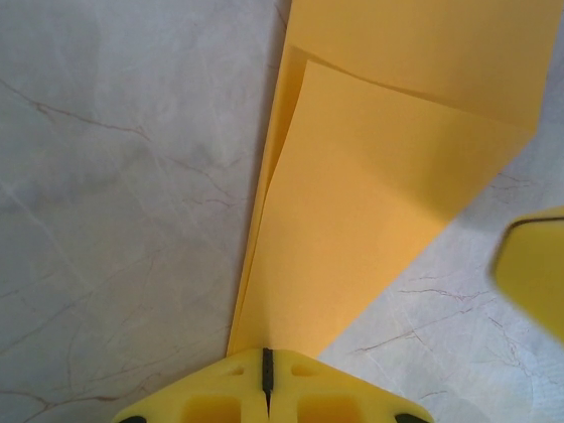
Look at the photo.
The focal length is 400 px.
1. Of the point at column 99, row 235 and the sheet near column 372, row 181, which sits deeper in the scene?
The sheet near column 372, row 181
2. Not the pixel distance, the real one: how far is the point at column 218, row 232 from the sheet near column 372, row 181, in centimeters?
4.1 cm
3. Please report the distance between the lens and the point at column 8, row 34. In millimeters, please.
50 mm
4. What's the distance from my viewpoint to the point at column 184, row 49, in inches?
2.5 in
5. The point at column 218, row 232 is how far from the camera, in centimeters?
7.6 cm
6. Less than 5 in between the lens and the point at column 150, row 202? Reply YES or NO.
YES
